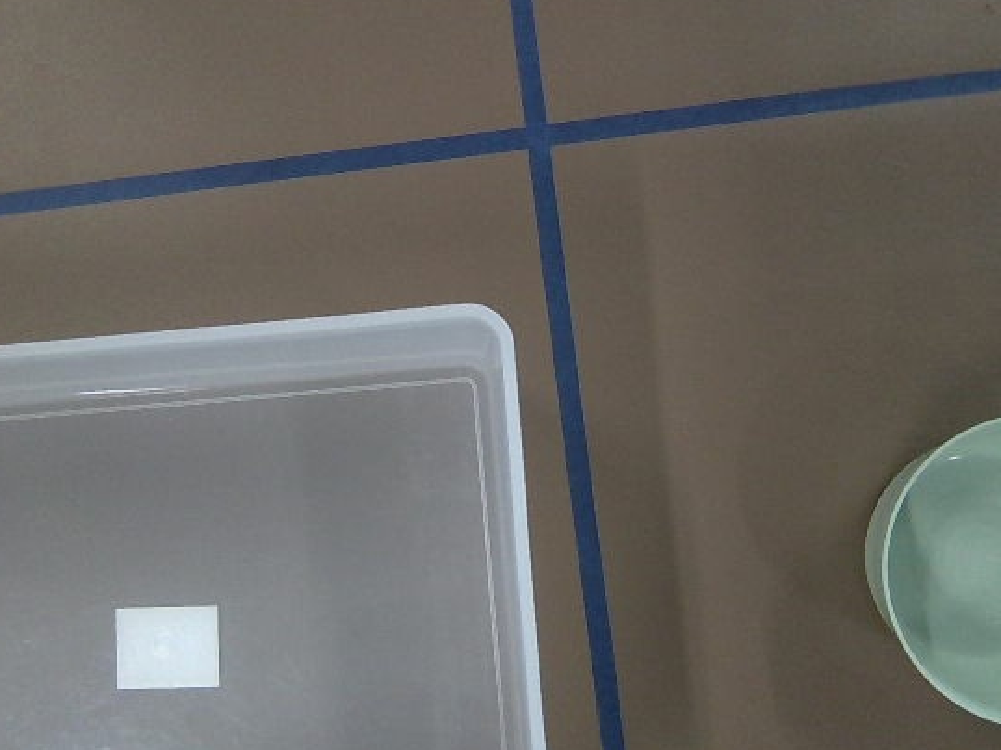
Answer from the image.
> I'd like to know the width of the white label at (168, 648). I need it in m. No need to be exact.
0.04 m
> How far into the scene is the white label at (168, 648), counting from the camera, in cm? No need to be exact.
37 cm
